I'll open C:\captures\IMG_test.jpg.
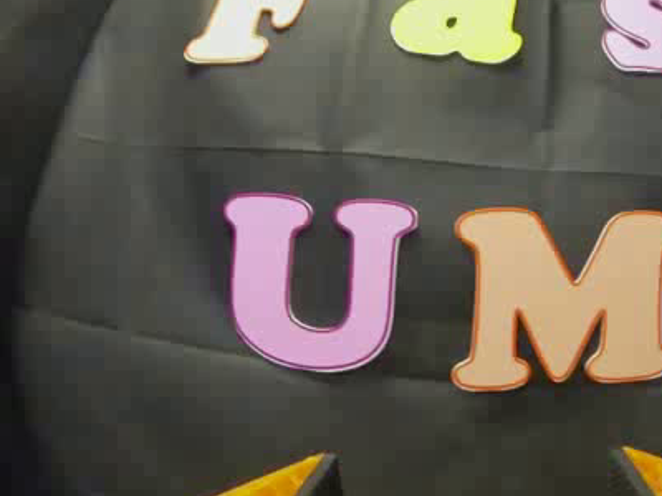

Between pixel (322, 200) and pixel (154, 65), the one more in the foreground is pixel (322, 200).
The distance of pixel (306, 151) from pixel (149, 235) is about 321mm.
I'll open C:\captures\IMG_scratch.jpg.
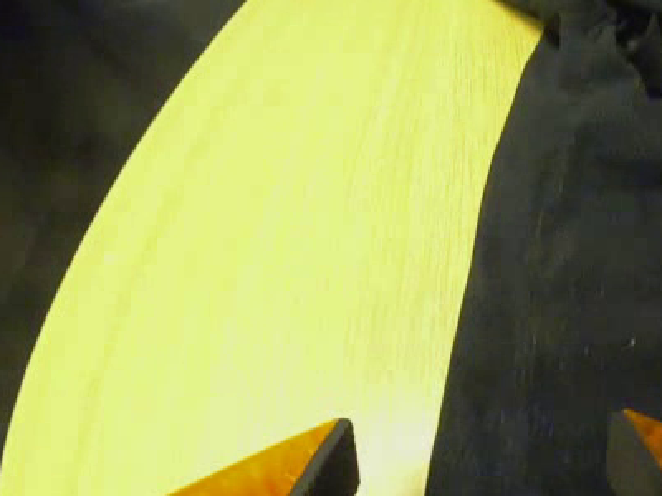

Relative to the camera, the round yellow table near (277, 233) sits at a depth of 259mm.
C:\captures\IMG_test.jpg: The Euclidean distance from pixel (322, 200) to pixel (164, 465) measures 568mm.
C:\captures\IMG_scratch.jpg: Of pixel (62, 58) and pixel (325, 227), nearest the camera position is pixel (325, 227).
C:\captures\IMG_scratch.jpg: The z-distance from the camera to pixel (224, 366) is 221mm.
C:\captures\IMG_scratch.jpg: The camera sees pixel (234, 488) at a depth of 113mm.
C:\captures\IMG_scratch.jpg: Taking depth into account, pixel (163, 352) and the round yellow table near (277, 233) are 87mm apart.
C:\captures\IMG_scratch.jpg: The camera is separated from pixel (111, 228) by 308mm.
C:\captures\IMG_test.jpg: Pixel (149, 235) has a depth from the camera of 880mm.
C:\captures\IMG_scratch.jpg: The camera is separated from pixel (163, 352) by 236mm.
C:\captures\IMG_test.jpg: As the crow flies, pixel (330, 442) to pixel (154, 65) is 835mm.
